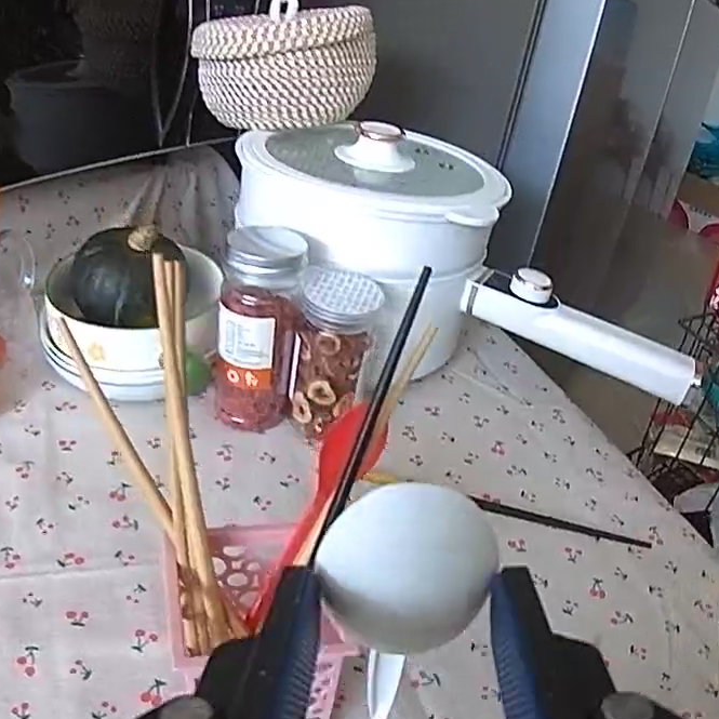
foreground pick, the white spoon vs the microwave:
white spoon
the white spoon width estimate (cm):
3.2
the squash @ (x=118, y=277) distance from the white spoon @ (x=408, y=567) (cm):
42.6
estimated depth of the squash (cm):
46.2
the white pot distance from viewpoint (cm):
45.9
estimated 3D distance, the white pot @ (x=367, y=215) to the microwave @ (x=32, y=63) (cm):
34.2
